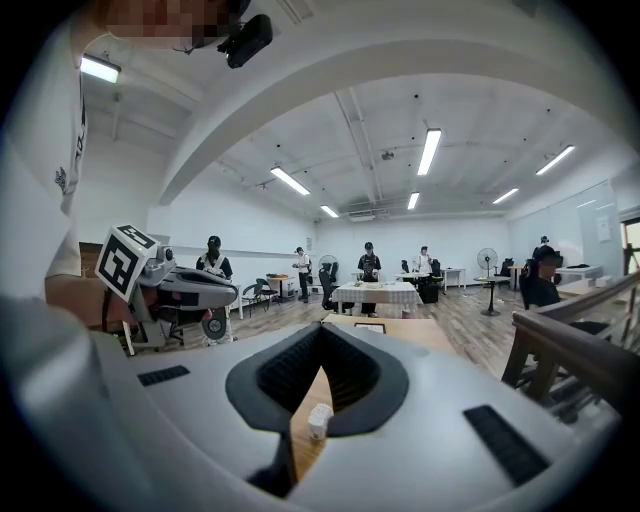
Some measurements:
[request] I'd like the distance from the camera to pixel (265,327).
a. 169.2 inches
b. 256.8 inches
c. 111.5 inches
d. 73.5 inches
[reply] c
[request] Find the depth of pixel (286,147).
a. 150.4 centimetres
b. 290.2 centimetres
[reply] b
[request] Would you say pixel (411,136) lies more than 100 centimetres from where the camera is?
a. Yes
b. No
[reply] a
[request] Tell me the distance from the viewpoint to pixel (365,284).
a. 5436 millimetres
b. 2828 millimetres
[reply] b
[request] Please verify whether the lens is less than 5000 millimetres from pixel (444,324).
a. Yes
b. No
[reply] a
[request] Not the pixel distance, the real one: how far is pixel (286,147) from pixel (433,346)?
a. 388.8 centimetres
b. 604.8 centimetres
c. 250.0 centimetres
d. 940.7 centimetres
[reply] a
